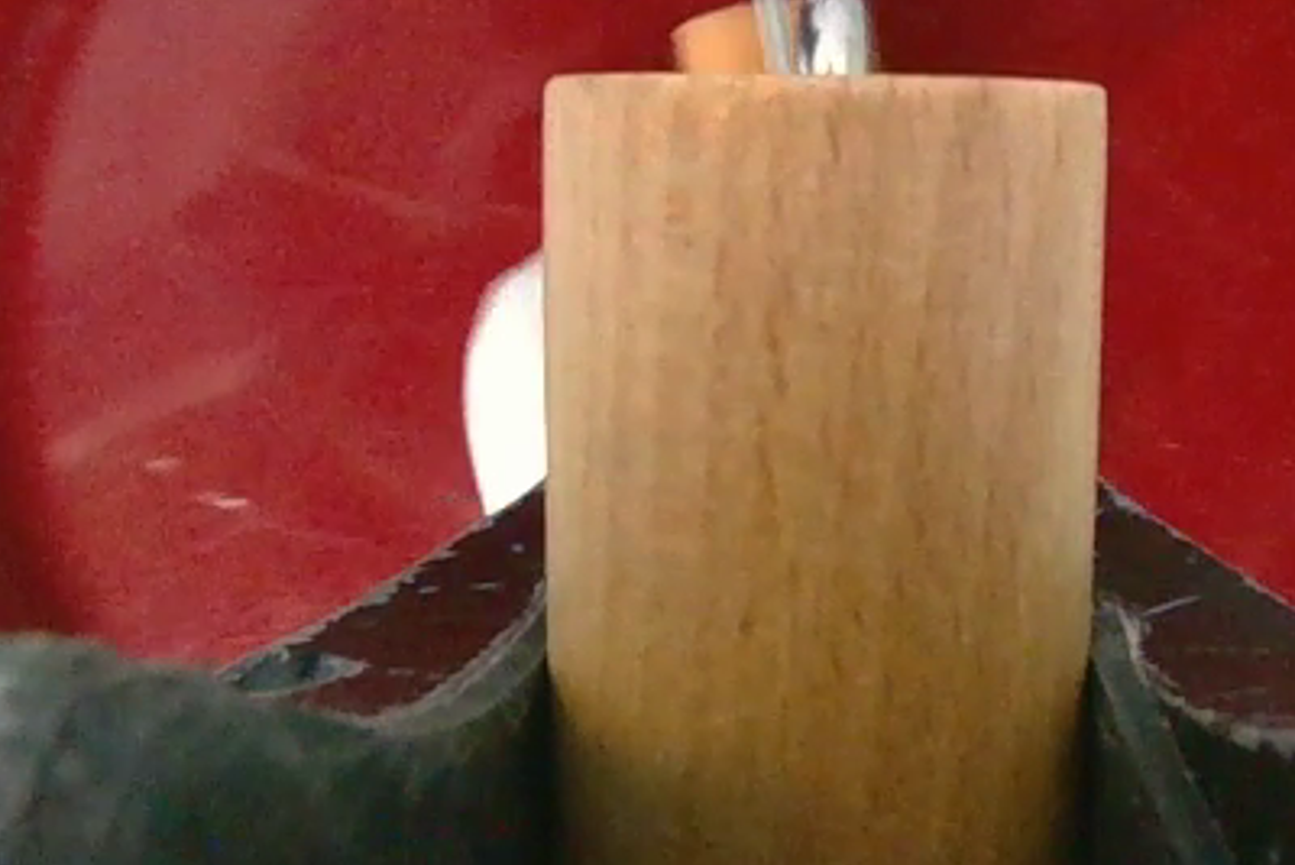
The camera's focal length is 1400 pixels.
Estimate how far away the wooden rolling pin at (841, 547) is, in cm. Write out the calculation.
Physical size ≈ 3.2 cm
Edge pixels: (548, 547), (1089, 547)
Apparent size = 1089 - 548 = 541 px
Distance = focal length * physical size / apparent size = 1400 * 3.2 / 541 = 8.3 cm
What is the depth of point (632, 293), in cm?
7.9
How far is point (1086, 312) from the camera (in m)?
0.09
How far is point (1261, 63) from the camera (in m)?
0.22
